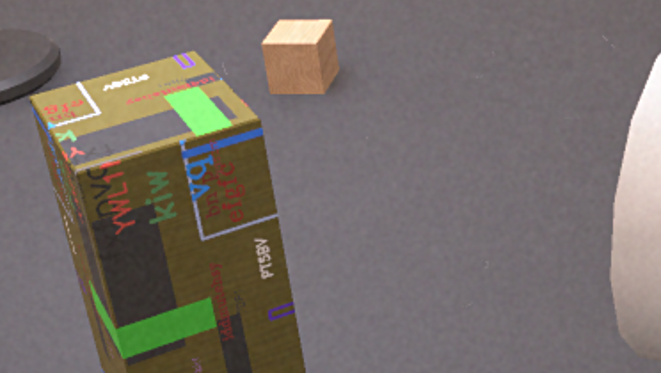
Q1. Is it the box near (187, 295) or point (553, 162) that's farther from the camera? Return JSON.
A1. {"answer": "point (553, 162)"}

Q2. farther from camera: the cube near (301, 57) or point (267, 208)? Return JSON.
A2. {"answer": "cube near (301, 57)"}

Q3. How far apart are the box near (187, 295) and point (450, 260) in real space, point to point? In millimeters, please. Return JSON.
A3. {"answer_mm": 256}

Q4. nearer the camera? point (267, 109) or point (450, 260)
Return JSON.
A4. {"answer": "point (450, 260)"}

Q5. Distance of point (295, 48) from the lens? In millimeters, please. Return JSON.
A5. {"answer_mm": 953}

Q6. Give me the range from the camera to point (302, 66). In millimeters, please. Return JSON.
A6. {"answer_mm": 958}

